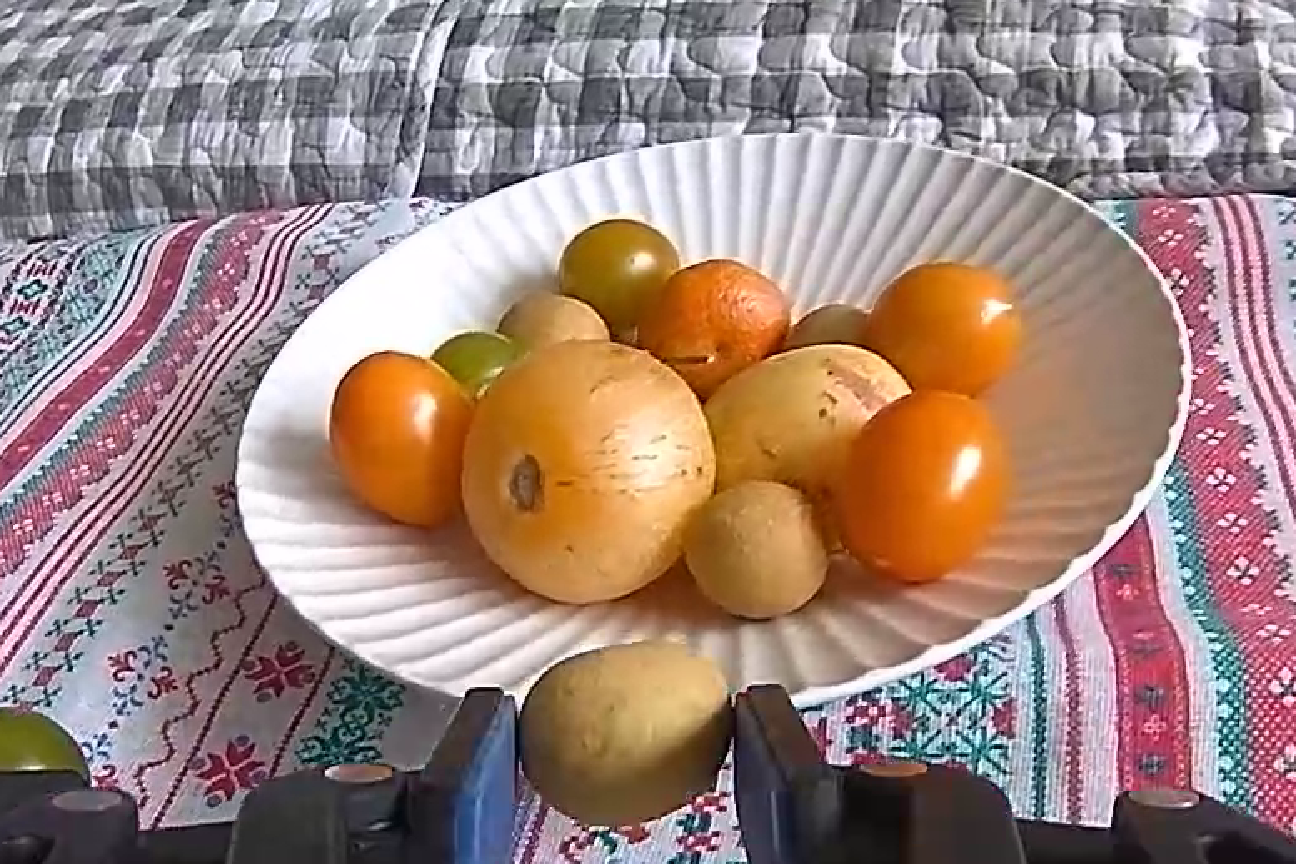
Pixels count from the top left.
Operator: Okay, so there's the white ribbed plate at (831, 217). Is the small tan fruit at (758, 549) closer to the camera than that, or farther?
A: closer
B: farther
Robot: A
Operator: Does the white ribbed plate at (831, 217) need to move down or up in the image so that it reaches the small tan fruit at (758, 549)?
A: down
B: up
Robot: A
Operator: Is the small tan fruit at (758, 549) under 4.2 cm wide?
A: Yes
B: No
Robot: A
